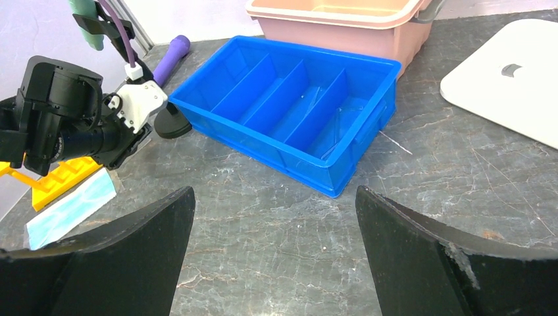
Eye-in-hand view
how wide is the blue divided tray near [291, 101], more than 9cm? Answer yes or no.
Yes
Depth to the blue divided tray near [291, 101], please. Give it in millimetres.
515mm
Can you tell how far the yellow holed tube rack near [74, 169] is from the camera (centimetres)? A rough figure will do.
58cm
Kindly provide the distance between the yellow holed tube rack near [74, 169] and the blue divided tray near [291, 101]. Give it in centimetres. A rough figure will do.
47cm
